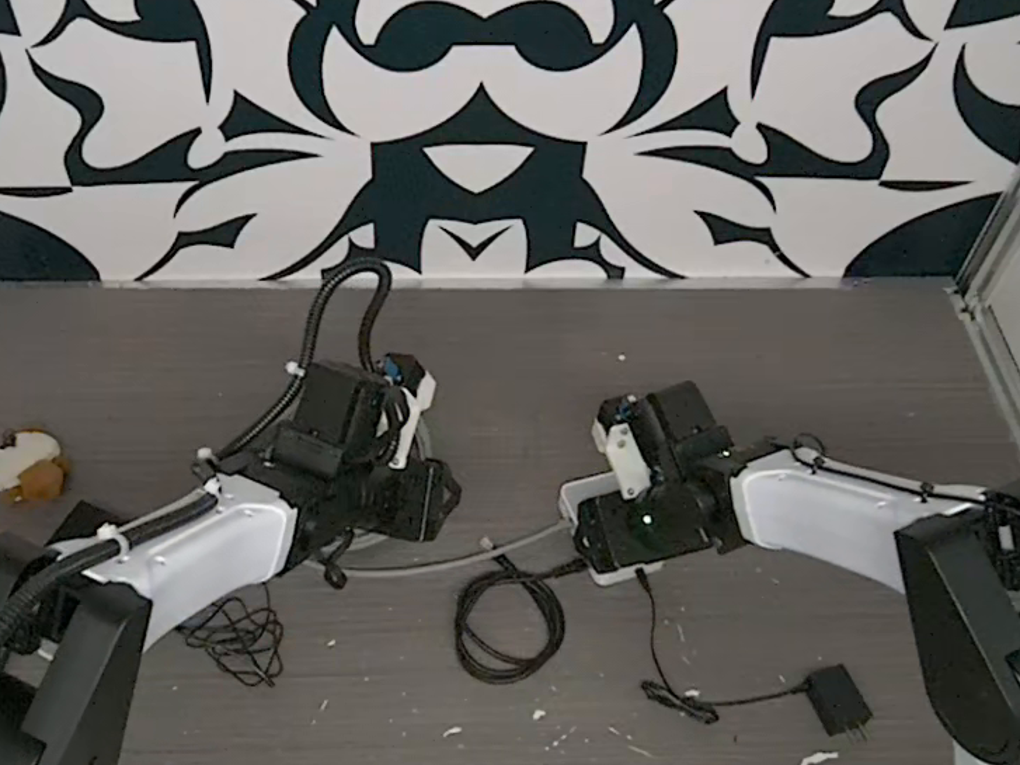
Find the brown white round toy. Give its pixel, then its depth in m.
(28, 466), 1.042 m
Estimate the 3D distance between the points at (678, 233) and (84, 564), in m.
0.89
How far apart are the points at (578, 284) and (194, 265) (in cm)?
46.4
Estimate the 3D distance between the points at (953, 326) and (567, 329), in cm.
45.0
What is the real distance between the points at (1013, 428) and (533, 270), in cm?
55.9
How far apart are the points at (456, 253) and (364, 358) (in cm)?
43.0
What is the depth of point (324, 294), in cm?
75.2
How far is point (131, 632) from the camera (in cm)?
50.2
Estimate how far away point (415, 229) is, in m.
1.24
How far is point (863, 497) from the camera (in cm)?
62.9
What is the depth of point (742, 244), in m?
1.25
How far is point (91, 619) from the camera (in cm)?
49.5
